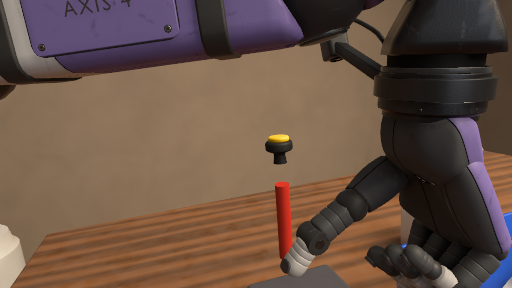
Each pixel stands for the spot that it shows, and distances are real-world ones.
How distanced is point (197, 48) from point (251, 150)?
2.13m

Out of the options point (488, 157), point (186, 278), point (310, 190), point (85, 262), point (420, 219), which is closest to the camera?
point (420, 219)

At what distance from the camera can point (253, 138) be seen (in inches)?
90.82

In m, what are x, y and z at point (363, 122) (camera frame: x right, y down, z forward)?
(0.827, -0.165, 2.551)

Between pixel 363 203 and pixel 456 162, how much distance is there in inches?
2.42

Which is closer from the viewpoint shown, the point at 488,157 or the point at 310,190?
the point at 310,190

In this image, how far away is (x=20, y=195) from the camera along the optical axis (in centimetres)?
193.8

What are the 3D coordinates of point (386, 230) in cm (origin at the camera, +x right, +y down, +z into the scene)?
(28.5, 18.9, 72.5)

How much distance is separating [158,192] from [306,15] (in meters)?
2.14

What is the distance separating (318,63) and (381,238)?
1.84 m

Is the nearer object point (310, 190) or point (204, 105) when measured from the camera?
point (310, 190)

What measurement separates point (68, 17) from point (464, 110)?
22.0cm

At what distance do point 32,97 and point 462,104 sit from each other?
2197mm

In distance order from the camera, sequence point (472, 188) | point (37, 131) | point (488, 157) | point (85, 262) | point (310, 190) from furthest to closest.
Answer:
1. point (37, 131)
2. point (488, 157)
3. point (310, 190)
4. point (85, 262)
5. point (472, 188)

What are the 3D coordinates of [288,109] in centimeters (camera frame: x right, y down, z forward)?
(23.0, -24.4, 234.8)

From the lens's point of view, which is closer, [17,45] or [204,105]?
[17,45]

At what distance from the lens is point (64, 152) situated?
196.9 cm

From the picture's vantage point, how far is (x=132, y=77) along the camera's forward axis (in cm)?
201.1

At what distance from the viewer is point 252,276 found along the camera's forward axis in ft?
1.98

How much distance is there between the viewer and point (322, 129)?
8.056ft

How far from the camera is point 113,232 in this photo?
2.761 ft

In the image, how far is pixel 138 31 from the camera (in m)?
0.18

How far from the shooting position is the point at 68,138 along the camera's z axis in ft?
6.44
